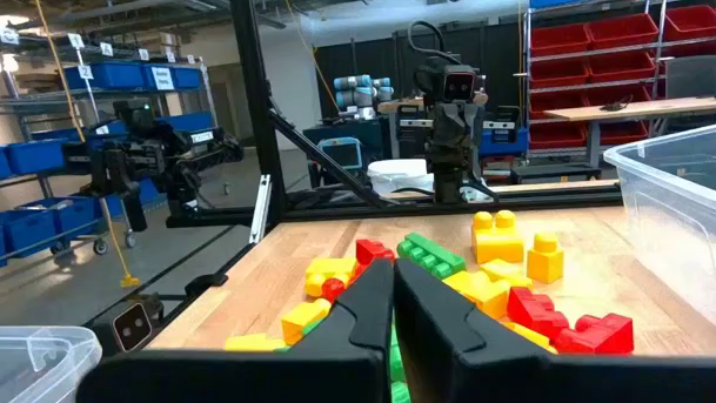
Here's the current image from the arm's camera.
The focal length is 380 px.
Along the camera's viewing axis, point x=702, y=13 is 380.1 centimeters out.
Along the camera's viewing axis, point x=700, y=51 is 373.8 centimeters out.
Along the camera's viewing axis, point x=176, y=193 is 85.1 centimeters out.
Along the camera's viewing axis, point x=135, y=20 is 485.8 centimeters out.
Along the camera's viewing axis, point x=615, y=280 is 45.4 centimeters out.
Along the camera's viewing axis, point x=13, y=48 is 285.7 centimeters out.
